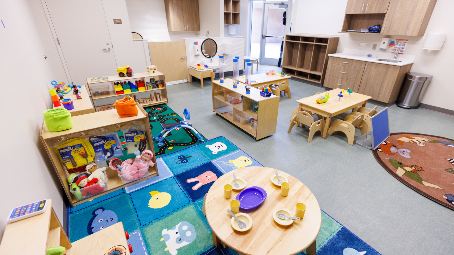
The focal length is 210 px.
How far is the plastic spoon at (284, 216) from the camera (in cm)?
138.9
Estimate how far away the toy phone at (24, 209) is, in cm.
99.2
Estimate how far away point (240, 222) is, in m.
1.385
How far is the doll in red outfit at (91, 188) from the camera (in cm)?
218.8
